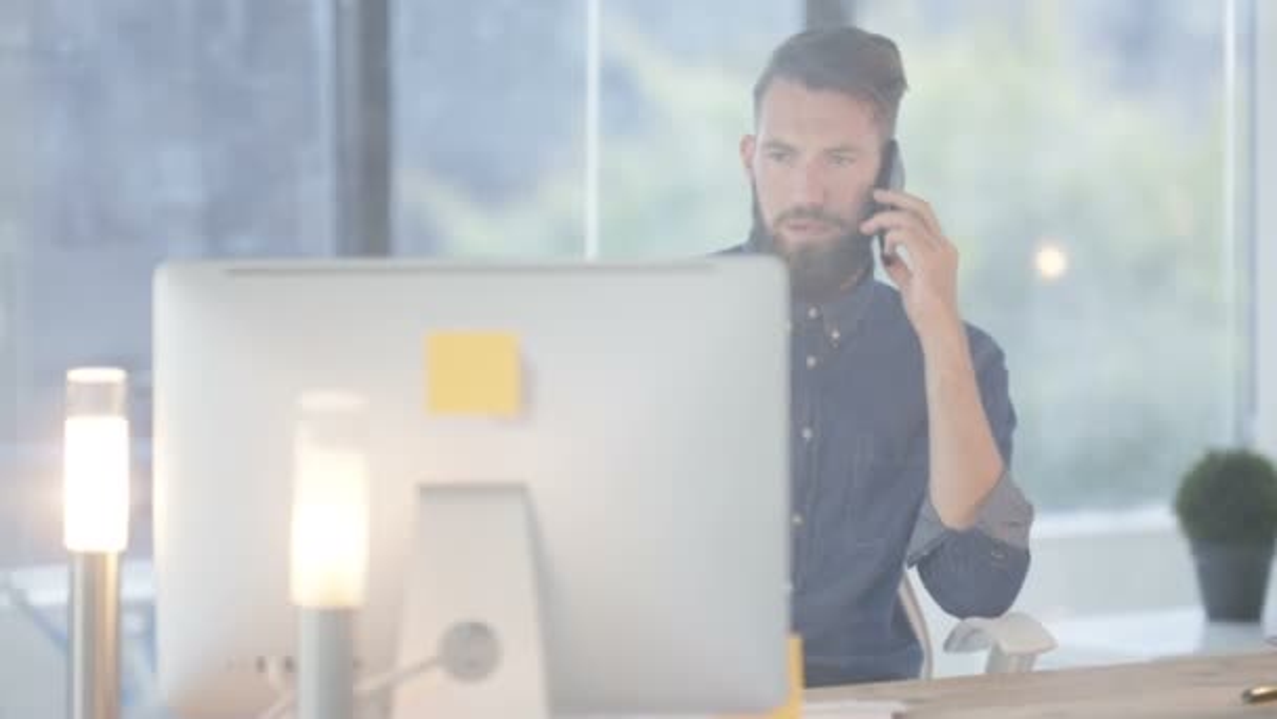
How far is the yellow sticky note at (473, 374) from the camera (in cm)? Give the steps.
Opposite edges: (425, 374), (522, 374)
Actual span: about 8.6 cm
Span in the image = 522 - 425 = 97 px
Focal length: about 3780 px
Depth = focal length * actual span / span in the image = 3780 * 8.6 / 97 = 335.1 cm
